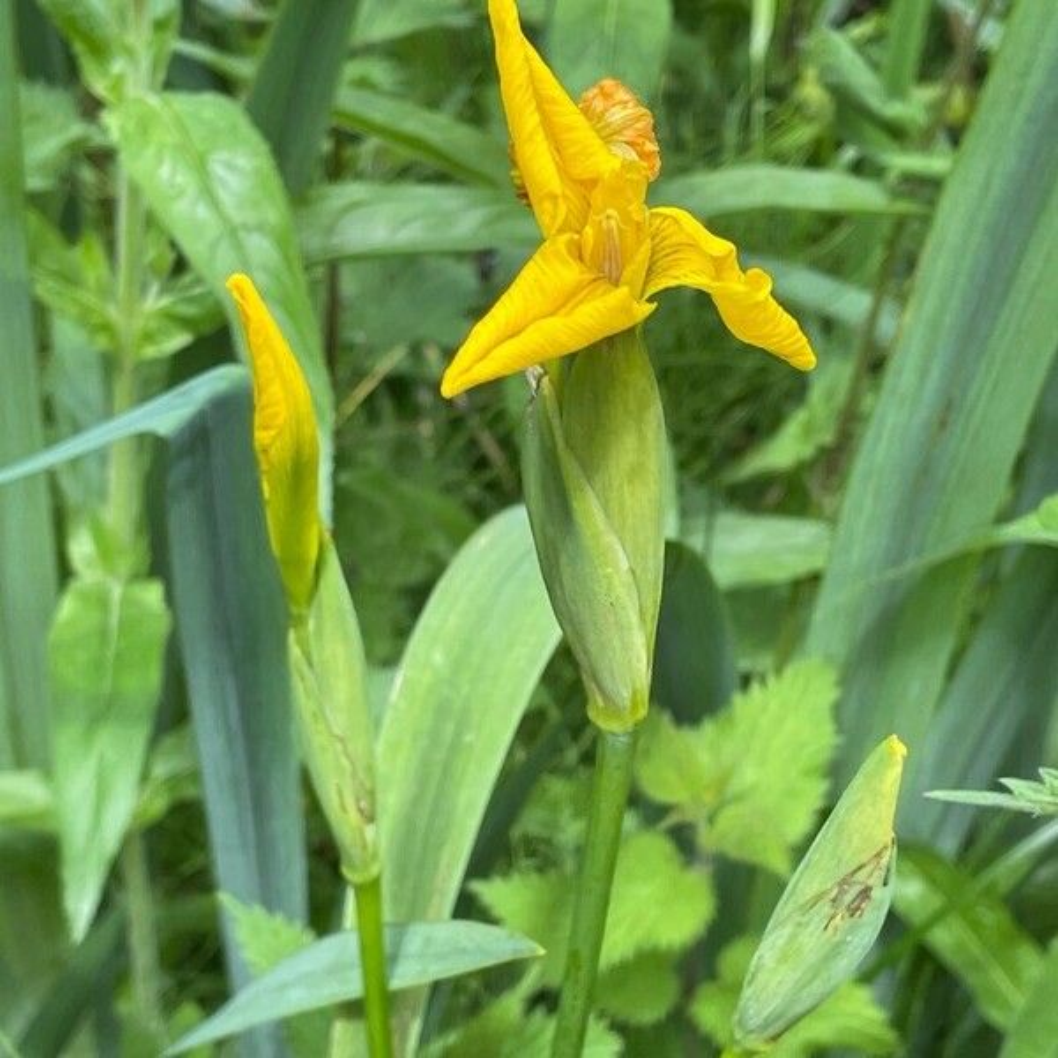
Which is farther away in this picture, the surface at x=1018, y=339 or the yellow flower bud at x=284, y=443?
=> The surface at x=1018, y=339, it's more distant.
From where this photo was taken, how far away is the surface at x=106, y=660? Answer in mm.
=> Somewhere near 524 mm.
the depth at the surface at x=404, y=746? Answer in mm.
=> 501 mm, roughly.
Estimate the distance from the camera to the surface at x=406, y=870. Answer in mm.
=> Roughly 488 mm from the viewpoint.
Checking: how far is the surface at x=1018, y=339 from the yellow flower bud at x=284, y=443? Answer in mm.
=> Straight line: 210 mm.
